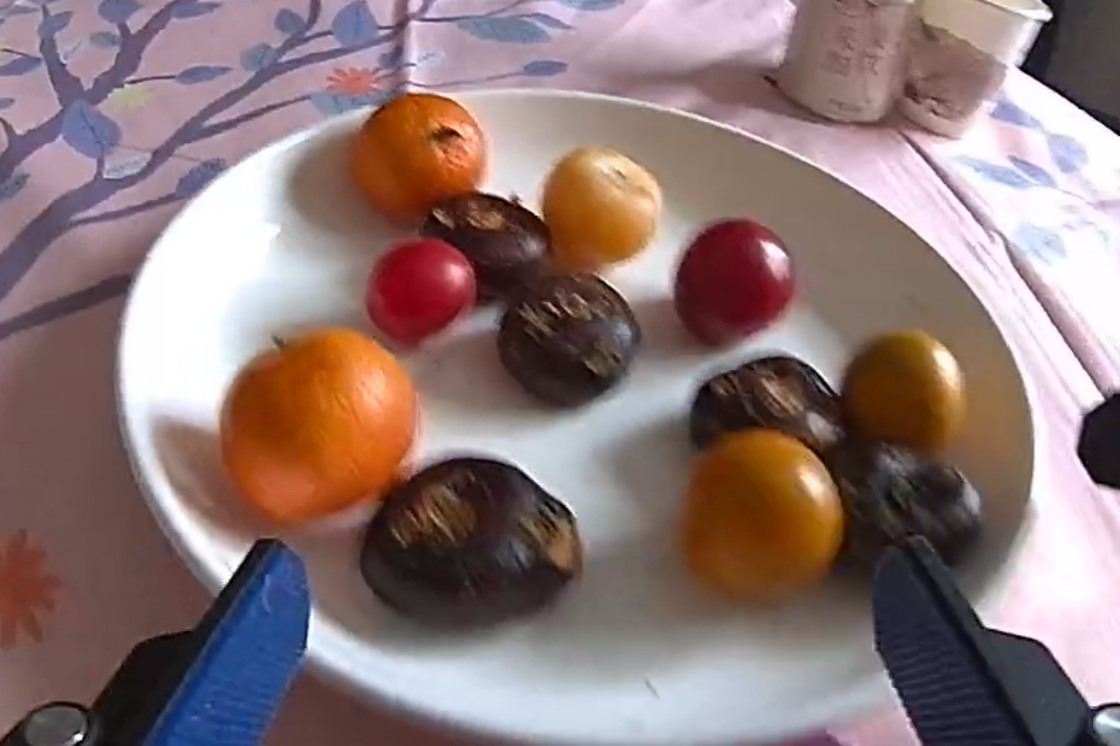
In pixel coordinates where y counts downward from the top row, which of the dark chestnut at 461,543 or the small red tomato at 423,281 has the larger y value?
Options: the small red tomato | the dark chestnut
Answer: the dark chestnut
If the robot collected items in top-down order as shown in the photo, which of the small red tomato at 423,281 or the dark chestnut would be collected earlier?
Options: the small red tomato | the dark chestnut
Answer: the small red tomato
